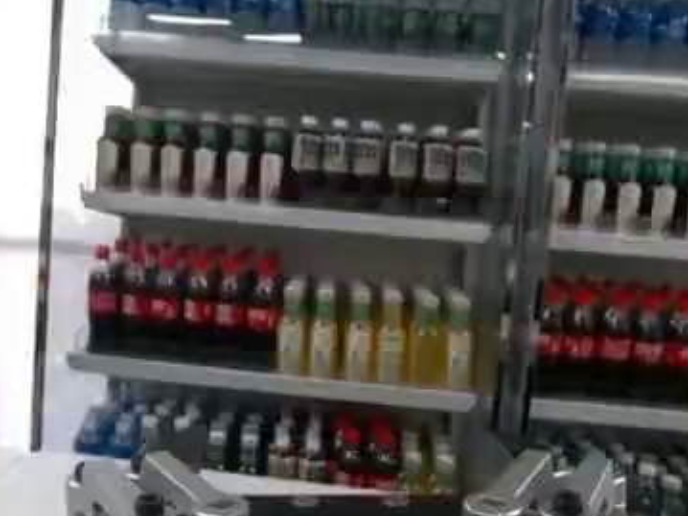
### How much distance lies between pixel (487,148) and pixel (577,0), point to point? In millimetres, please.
367 mm

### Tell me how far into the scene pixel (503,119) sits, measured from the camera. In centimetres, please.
137.7 cm

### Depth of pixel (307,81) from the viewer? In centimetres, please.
150.8 cm

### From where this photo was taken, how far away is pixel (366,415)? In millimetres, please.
1497 mm

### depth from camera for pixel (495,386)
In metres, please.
1.279 m

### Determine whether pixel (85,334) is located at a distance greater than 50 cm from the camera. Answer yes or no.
yes

